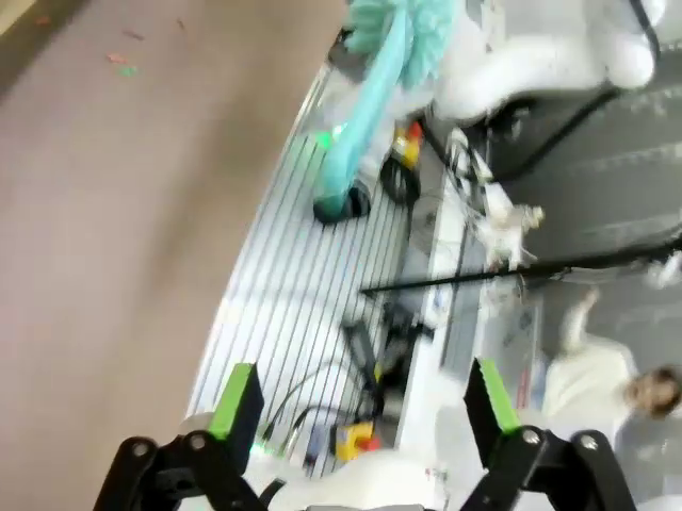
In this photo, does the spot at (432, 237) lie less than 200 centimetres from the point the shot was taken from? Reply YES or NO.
YES
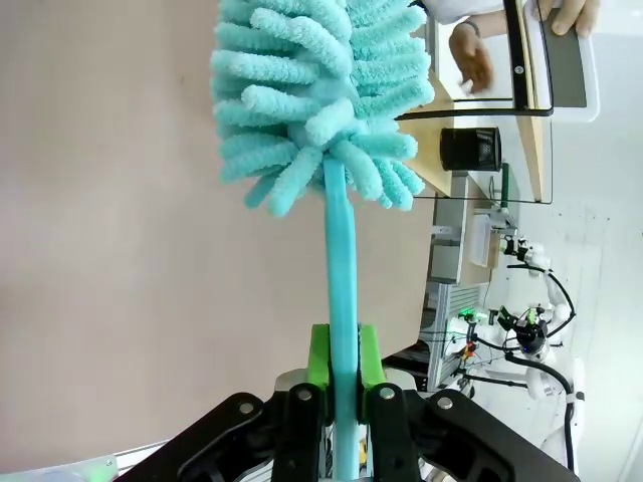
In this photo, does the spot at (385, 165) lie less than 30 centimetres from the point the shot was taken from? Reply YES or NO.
YES
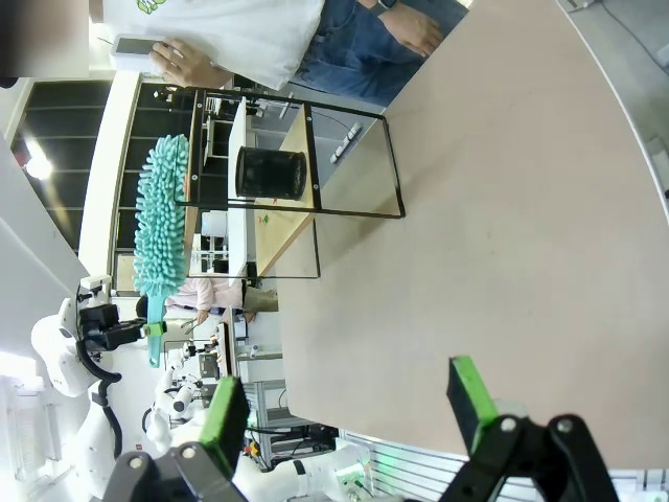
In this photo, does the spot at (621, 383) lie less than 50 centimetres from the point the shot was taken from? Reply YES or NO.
YES
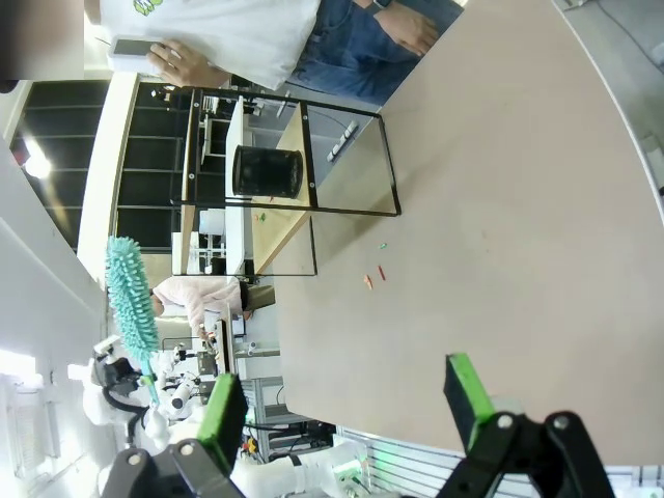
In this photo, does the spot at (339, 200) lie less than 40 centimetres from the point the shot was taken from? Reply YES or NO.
NO
